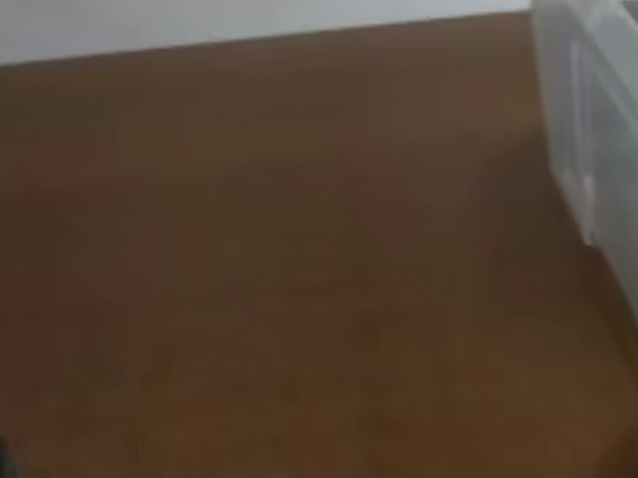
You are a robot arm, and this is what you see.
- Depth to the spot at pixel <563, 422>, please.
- ~329 mm
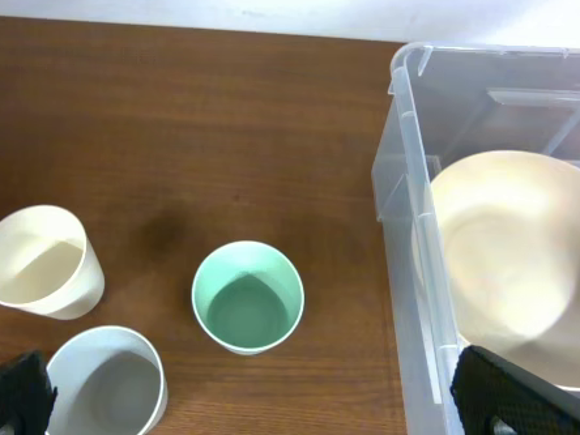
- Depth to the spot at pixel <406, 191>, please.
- ~293 mm
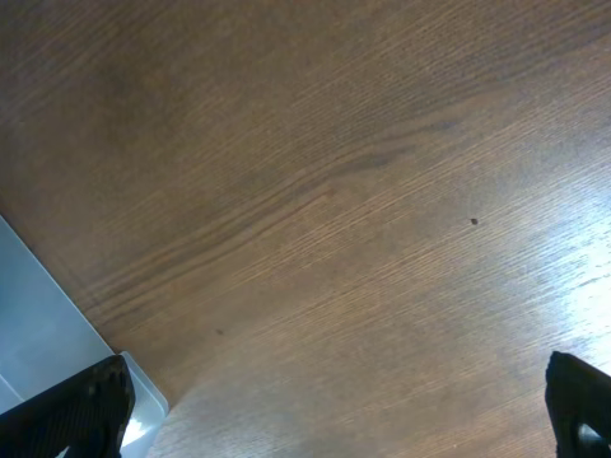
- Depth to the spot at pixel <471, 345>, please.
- ~319 mm
